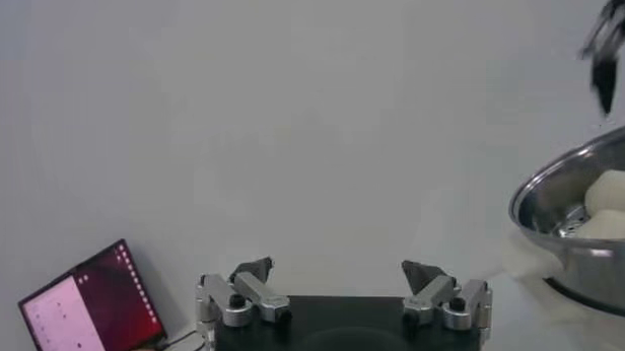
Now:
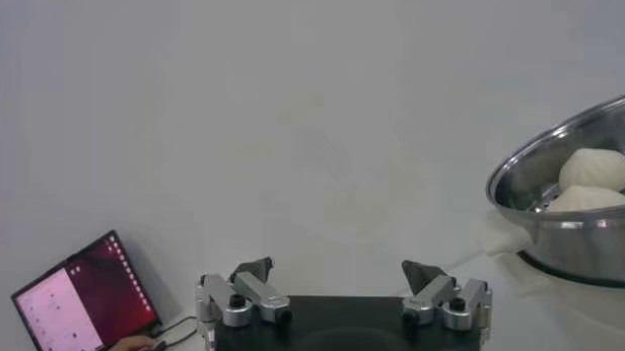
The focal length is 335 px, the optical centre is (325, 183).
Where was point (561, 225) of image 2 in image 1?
[593, 253]
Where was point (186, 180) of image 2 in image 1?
[197, 190]
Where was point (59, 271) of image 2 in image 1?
[67, 279]
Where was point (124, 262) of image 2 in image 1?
[132, 272]
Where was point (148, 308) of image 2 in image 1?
[154, 320]
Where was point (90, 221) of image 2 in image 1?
[100, 230]
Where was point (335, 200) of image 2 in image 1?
[347, 215]
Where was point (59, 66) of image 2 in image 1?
[77, 75]
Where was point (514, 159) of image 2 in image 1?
[538, 179]
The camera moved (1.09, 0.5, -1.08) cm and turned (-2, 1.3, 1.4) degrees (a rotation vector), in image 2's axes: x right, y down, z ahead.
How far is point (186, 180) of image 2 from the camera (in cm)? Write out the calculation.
Same point in image 1: (197, 190)
Lens distortion: small
Without the rotation = (197, 190) rotated by (2, -1.3, -1.4) degrees = (188, 182)
Shift in x = 188 - 186 = 2 px, too small to triangulate
Depth by eye ≈ 73.9 cm
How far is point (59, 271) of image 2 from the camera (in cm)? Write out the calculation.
Same point in image 1: (67, 279)
Lens distortion: small
Without the rotation = (67, 279) rotated by (2, -1.3, -1.4) degrees = (60, 274)
Shift in y = 274 - 271 = 3 px, too small to triangulate
Depth by eye ≈ 77.3 cm
